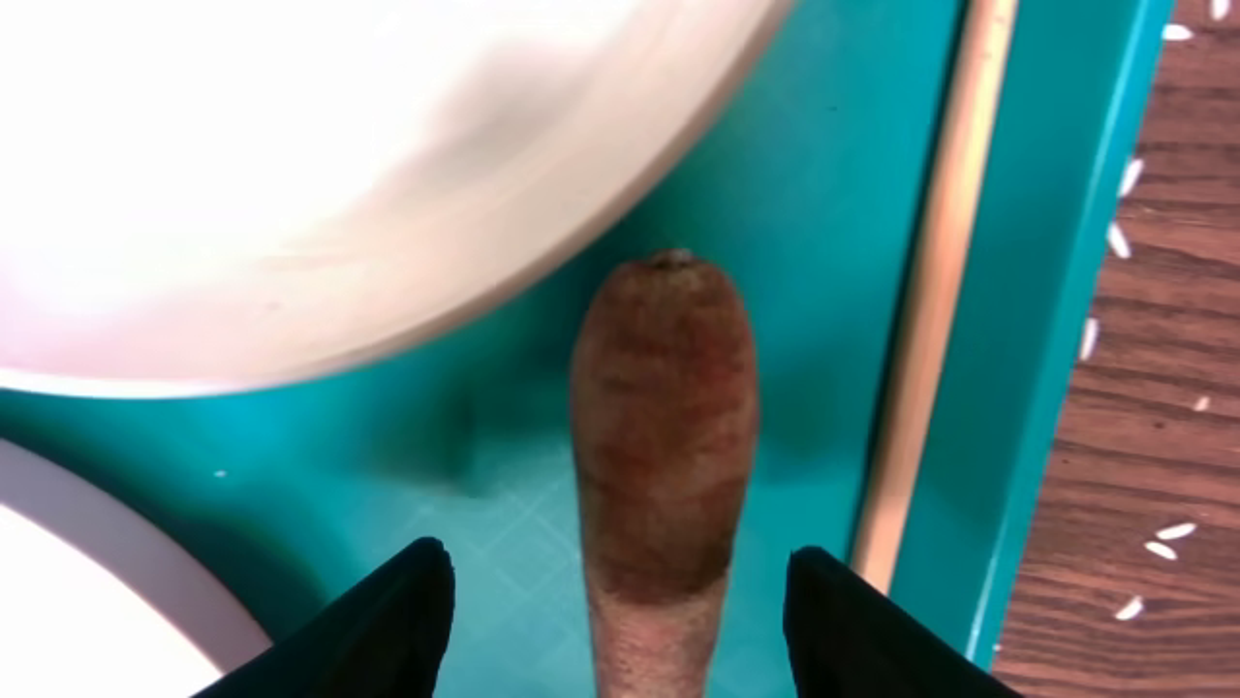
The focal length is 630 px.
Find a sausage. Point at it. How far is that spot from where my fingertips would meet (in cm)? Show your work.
Where the fingertips would meet: pixel (614, 573), depth ≈ 9.5 cm
Sausage: pixel (665, 361), depth ≈ 7.8 cm
Forward = object depth - fingertip depth = 7.8 - 9.5 = -1.7 cm
Right of the fingertips ≈ 0.6 cm
Down from the fingertips ≈ -3.2 cm
Total distance = sqrt(forward^2 + right^2 + down^2) = sqrt((-1.7)^2 + 0.6^2 + (-3.2)^2) = 3.7 cm
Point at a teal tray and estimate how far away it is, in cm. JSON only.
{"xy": [295, 477], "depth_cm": 10.8}
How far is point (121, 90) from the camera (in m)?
0.087
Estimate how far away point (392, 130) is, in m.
0.090
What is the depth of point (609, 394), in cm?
8.0
